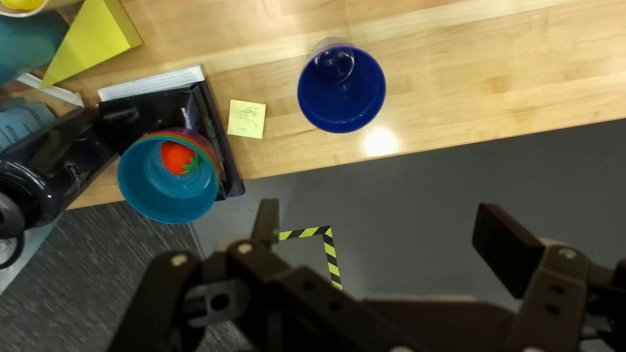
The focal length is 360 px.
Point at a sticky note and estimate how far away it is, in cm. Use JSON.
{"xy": [246, 119], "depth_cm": 51.8}
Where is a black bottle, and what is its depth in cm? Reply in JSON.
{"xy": [54, 166], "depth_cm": 40.5}
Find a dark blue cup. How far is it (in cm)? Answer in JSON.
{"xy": [342, 89], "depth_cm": 47.4}
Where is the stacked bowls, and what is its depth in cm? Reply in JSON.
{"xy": [168, 205], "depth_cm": 48.0}
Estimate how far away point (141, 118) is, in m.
0.473
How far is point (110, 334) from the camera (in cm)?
224.5
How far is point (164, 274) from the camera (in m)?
0.101
